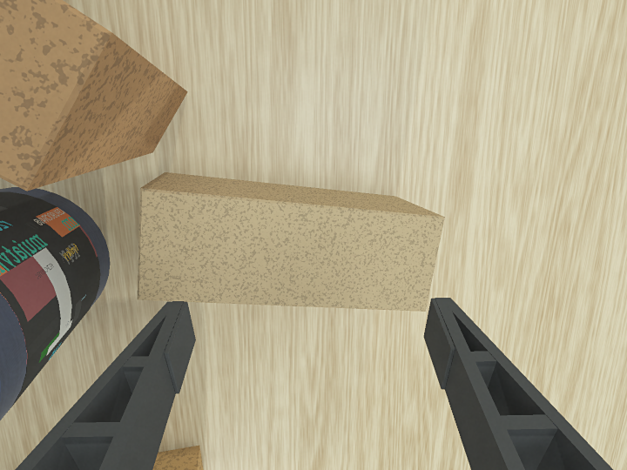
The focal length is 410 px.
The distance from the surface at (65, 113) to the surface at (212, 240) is 80 millimeters.
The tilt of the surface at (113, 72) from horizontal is 90°.
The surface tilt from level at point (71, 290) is 90°.
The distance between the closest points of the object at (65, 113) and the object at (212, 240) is 10 millimeters.
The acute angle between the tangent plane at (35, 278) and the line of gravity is 0°.
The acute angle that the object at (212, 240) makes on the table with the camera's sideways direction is 7°.
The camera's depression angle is 72°.
